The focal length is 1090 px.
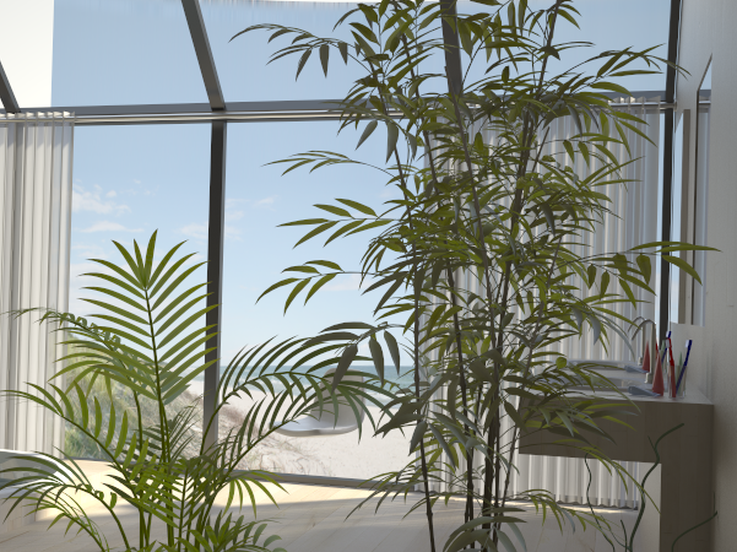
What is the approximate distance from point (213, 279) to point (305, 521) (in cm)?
174

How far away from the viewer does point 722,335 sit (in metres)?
2.92

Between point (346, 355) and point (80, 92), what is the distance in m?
14.5

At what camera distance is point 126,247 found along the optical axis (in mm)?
15831

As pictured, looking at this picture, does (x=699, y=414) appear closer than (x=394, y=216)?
Yes

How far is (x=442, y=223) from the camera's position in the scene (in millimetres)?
2173

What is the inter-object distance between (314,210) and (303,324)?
1.73 m

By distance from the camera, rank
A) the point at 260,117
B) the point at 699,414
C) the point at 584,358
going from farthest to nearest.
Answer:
the point at 260,117 → the point at 584,358 → the point at 699,414

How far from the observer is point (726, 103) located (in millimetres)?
2989

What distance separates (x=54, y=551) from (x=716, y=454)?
258cm

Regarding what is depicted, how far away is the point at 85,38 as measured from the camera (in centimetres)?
1560

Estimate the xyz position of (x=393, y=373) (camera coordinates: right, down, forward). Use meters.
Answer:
(0.36, 1.46, 16.35)

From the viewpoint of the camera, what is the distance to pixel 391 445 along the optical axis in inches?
643

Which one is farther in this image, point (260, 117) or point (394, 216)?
point (394, 216)

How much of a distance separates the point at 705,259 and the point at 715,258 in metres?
0.41

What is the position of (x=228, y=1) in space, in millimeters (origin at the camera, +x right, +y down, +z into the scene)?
(-2118, -4146, 16350)

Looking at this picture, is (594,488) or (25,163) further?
(25,163)

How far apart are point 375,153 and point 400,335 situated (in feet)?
9.04

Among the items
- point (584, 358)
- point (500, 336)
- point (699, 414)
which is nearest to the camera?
point (500, 336)

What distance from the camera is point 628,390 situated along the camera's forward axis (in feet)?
11.0

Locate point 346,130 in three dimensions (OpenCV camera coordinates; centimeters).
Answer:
(-34, -220, 1648)

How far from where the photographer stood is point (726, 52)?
3.03 metres

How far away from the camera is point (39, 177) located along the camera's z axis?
6362 mm
